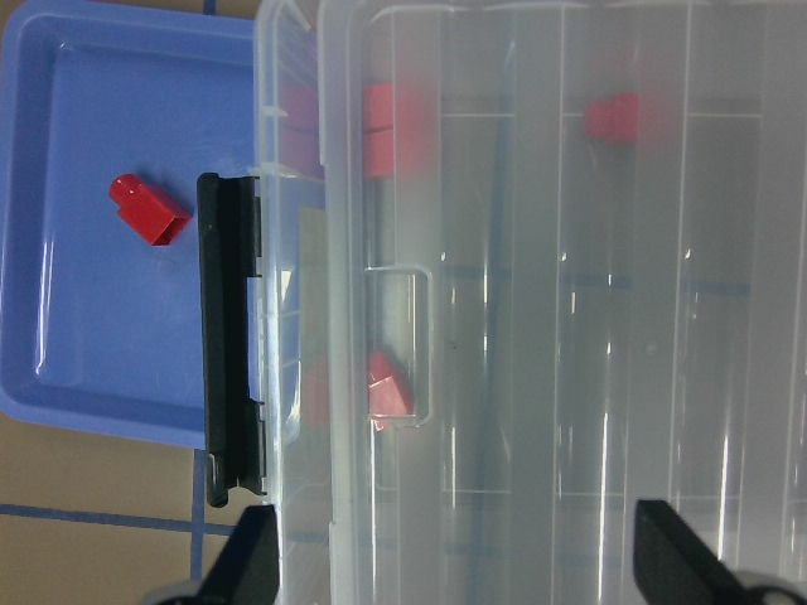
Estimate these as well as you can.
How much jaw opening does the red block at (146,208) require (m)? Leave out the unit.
0.037
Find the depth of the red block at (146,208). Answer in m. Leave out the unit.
0.448
